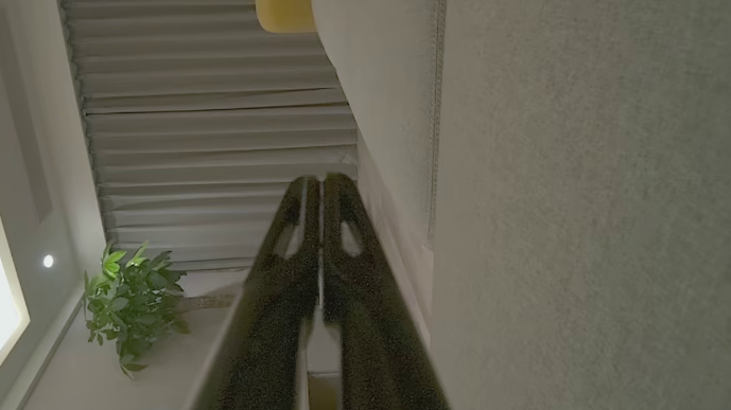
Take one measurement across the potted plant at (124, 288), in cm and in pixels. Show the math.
Physical size ≈ 66.6 cm
Edges: (102, 262), (165, 336)
Apparent size = sqrt((165 - 102)^2 + (336 - 262)^2) = 97 px
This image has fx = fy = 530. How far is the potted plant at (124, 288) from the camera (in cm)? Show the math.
Distance = focal length * physical size / apparent size = 530 * 66.6 / 97 = 363.9 cm
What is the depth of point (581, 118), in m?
0.198
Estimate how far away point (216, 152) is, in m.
4.068
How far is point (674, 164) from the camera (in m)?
0.153
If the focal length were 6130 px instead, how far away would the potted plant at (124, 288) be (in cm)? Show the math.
Distance = focal length * physical size / apparent size = 6130 * 66.6 / 97 = 4208.8 cm
